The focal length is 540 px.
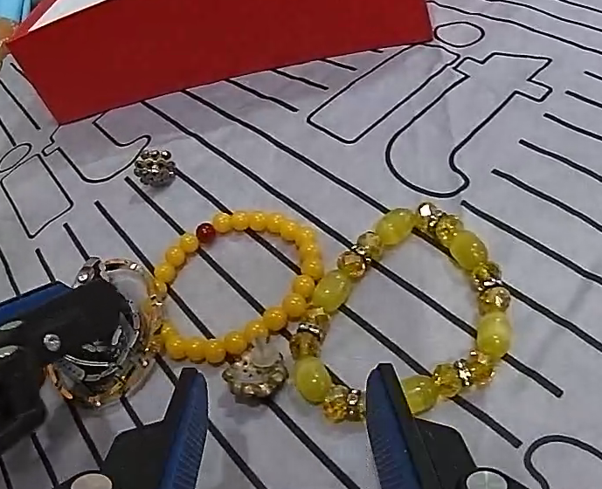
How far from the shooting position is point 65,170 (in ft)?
0.88

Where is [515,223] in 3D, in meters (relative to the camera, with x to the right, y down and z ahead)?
(0.071, -0.007, 0.169)

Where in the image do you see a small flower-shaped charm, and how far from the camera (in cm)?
(254, 376), 15.6 cm

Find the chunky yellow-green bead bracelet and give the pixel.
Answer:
[405,311]

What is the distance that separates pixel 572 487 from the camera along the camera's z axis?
0.372ft

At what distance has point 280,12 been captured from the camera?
242mm

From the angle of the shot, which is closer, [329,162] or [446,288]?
[446,288]

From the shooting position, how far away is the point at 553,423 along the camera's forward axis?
0.413ft

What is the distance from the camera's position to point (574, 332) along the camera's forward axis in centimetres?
13.9

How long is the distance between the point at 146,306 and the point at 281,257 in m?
0.05

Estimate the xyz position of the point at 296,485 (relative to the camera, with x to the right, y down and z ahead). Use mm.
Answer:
(-1, 65, 137)

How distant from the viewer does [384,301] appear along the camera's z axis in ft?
0.55

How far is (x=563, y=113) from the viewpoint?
7.57 inches

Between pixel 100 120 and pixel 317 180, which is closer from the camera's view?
pixel 317 180

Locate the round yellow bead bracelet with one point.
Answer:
(235,280)

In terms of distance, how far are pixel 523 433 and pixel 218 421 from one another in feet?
0.29

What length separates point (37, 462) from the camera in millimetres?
161

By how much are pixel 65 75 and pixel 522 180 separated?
243mm

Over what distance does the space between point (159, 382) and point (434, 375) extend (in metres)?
0.09

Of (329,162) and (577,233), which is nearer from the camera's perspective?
(577,233)
